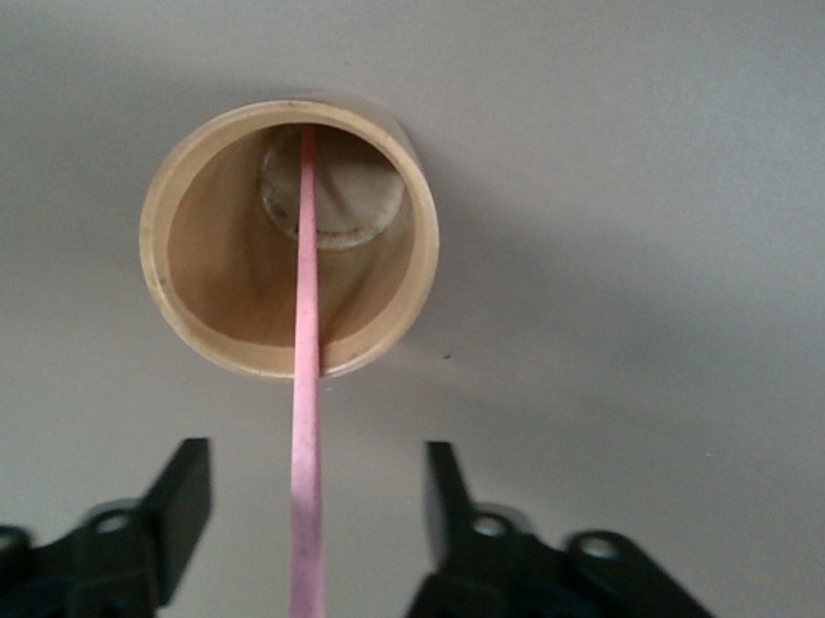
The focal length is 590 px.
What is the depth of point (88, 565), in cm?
10.0
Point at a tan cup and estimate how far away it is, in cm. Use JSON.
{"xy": [220, 223], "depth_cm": 21.0}
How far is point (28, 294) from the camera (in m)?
0.31
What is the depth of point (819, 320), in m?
0.29
